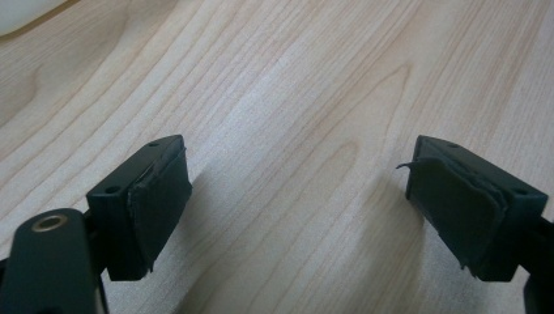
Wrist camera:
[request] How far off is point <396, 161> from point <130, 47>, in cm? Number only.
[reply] 12.7
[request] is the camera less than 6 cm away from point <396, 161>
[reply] no
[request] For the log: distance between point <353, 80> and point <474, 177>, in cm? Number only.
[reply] 7.2
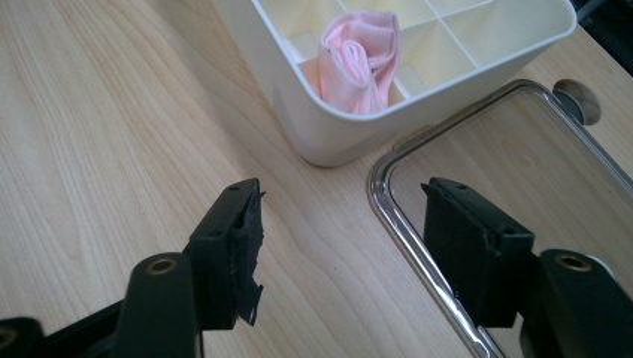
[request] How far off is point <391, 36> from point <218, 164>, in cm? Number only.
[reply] 13.0
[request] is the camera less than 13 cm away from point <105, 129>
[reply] no
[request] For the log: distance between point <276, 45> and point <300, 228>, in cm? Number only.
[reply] 10.8
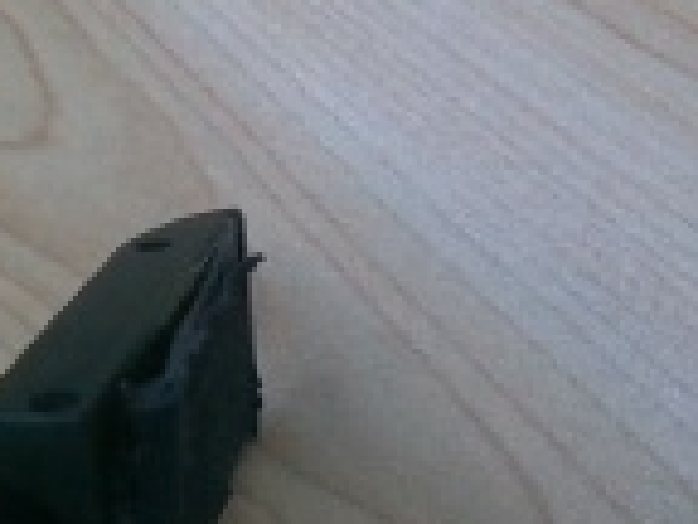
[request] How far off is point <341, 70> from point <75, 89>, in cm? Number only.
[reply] 3.2
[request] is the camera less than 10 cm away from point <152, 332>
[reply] yes
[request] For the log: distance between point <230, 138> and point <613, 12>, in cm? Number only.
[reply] 5.0
